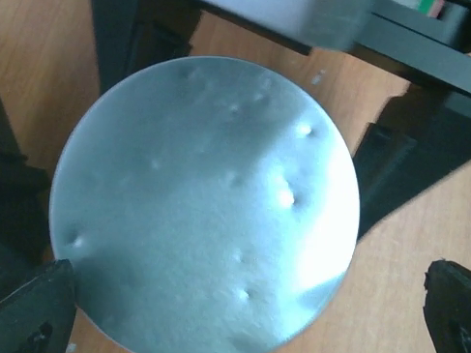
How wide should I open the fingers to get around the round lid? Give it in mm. I'd say 80 millimeters.
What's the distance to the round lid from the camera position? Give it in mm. Looks like 101 millimeters.
